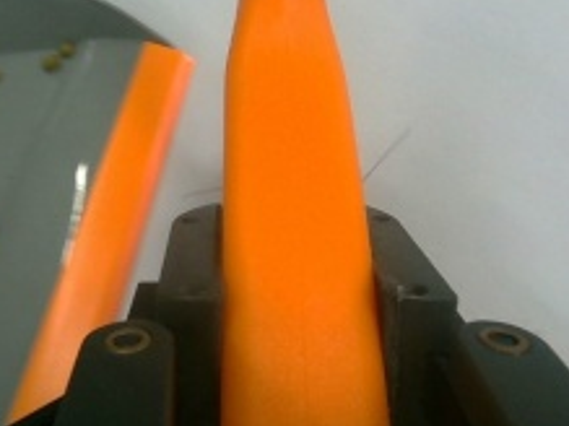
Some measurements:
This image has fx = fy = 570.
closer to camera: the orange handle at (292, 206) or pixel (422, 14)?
That's the orange handle at (292, 206).

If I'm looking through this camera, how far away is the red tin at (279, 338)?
I can't tell, because I don't see any red tin.

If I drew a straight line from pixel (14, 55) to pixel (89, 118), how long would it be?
Roughly 4.2 cm in a straight line.

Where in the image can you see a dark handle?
This image doesn't seem to have a dark handle in it.

